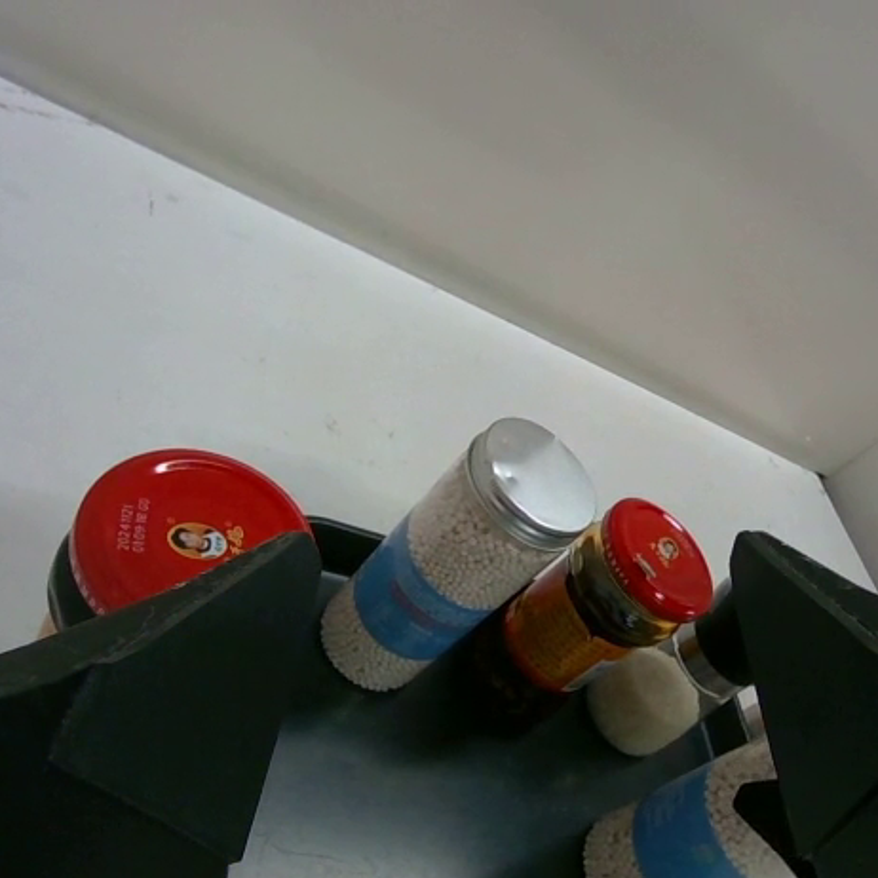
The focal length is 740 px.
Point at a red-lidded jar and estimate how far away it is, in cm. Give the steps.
Pixel: (166, 534)
Edges: (68, 559), (264, 475)
Span in pixels = sqrt((264 - 68)**2 + (559 - 475)**2) = 213 px
Actual span ~ 6.0 cm
Distance = focal length * actual span / span in pixels = 740 * 6.0 / 213 = 20.8 cm
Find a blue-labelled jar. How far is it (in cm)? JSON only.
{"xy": [683, 844], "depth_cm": 33.5}
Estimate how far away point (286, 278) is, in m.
0.526
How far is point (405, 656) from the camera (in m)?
0.341
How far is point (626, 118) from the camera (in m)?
0.593
